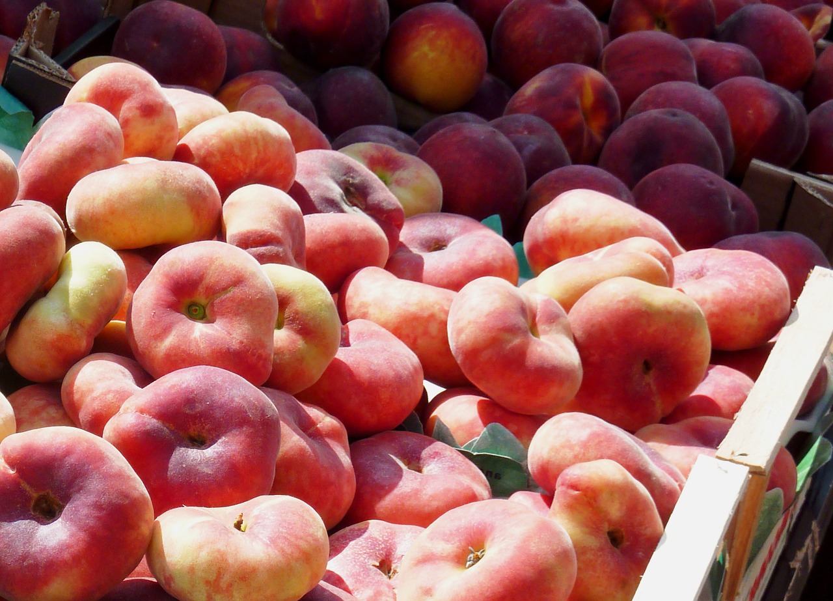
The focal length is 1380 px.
Query: distance from camera to the peach with bruise @ (198, 439)?
Result: I'd say 0.584 meters.
Query: distance from camera to the spot at pixel (144, 438)?
Result: I'd say 0.573 meters.
Query: distance from camera to the spot at pixel (130, 222)?
Result: I'd say 0.698 meters.
Query: distance from camera to the spot at pixel (62, 447)?
Result: I'd say 0.524 meters.
Query: distance from camera to the spot at pixel (368, 251)?
Result: I'd say 0.846 meters.
